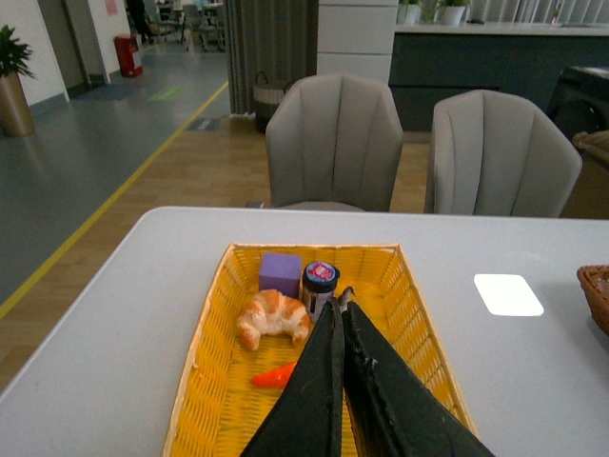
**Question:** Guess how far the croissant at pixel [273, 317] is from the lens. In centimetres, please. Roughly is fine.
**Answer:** 50

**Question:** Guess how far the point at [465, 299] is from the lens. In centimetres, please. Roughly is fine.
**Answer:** 60

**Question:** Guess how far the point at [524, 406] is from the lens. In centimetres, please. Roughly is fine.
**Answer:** 45

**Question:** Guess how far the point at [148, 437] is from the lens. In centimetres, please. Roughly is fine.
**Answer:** 41

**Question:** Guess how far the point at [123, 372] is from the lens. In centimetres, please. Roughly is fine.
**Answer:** 48

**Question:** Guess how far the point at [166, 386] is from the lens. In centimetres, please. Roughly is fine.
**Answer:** 46

